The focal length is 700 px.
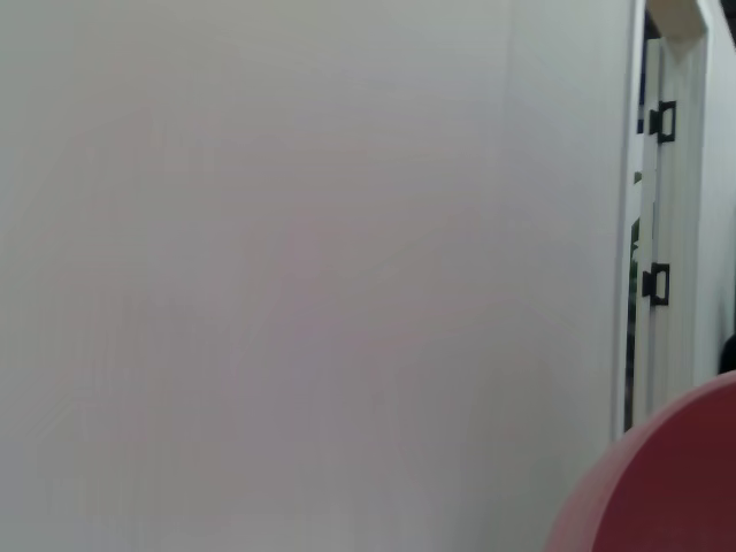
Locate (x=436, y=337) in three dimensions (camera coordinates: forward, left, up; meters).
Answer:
(0.683, -0.074, -0.057)

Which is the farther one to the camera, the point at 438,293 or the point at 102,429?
the point at 438,293

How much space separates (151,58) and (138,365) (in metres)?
0.178

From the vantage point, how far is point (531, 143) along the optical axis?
84.1 cm

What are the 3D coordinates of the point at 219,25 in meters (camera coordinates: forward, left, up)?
(0.447, 0.089, 0.161)

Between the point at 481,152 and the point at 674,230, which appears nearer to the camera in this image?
the point at 481,152

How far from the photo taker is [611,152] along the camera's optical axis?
1083 millimetres

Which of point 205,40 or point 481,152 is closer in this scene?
point 205,40

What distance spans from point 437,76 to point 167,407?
15.89 inches

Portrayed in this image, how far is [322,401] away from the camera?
1.795 feet

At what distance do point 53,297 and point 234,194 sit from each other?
0.137 metres

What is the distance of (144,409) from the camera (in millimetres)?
410

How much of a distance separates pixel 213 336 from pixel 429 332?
274mm

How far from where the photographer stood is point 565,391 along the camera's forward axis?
0.954m

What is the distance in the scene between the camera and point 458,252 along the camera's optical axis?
703 millimetres

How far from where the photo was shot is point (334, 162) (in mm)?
539

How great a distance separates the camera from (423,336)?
2.178 feet

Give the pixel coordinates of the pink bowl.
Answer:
[667,484]
